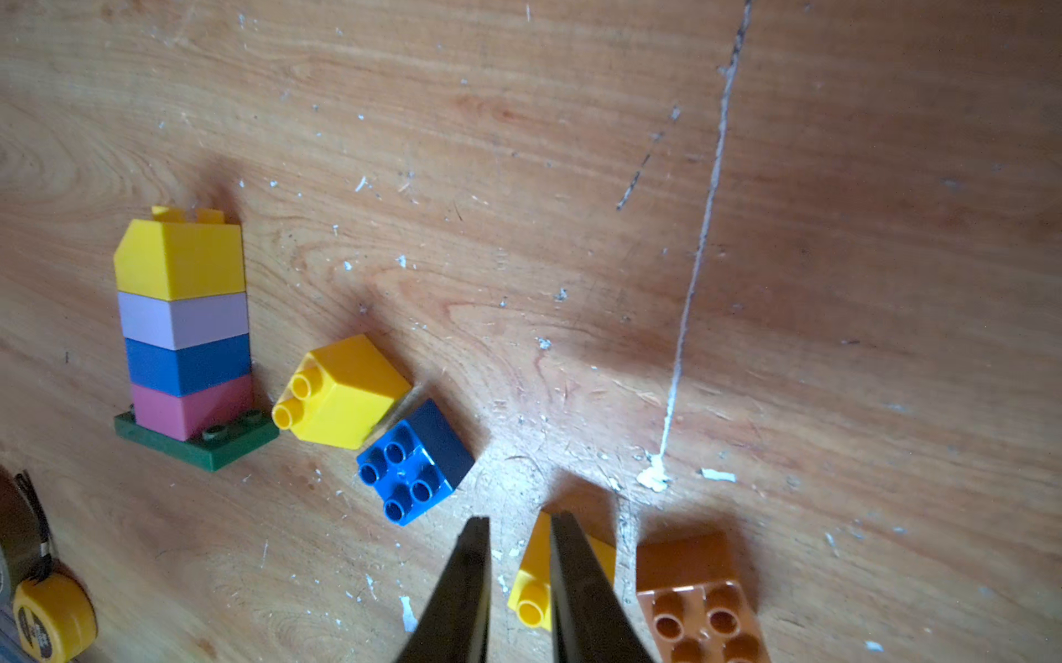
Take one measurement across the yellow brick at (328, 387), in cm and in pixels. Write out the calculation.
Actual size ≈ 3.5 cm
Opposite edges: (300, 362), (373, 426)
Apparent size = sqrt((373 - 300)^2 + (426 - 362)^2) = 97 px
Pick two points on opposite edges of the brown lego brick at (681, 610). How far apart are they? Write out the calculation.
Actual size ≈ 3.0 cm
Opposite edges: (647, 622), (743, 591)
Apparent size = sqrt((743 - 647)^2 + (622 - 591)^2) = 101 px
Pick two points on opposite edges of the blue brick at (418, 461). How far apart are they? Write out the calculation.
Actual size ≈ 3.8 cm
Opposite edges: (376, 491), (456, 435)
Apparent size = sqrt((456 - 376)^2 + (491 - 435)^2) = 98 px
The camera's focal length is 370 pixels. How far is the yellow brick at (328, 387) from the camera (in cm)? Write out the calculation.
Depth = focal length * actual size / apparent size = 370 * 3.5 / 97 = 13.4 cm
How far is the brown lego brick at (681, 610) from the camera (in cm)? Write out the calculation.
Depth = focal length * actual size / apparent size = 370 * 3.0 / 101 = 11.0 cm
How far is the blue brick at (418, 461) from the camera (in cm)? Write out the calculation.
Depth = focal length * actual size / apparent size = 370 * 3.8 / 98 = 14.3 cm
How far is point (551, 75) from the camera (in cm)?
11.9
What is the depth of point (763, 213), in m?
0.11
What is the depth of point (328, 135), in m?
0.15
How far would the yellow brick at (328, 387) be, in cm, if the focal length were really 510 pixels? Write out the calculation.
Depth = focal length * actual size / apparent size = 510 * 3.5 / 97 = 18.4 cm
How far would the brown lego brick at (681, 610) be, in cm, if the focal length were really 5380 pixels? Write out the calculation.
Depth = focal length * actual size / apparent size = 5380 * 3.0 / 101 = 159.8 cm
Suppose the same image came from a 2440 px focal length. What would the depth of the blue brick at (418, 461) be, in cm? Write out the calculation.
Depth = focal length * actual size / apparent size = 2440 * 3.8 / 98 = 94.6 cm
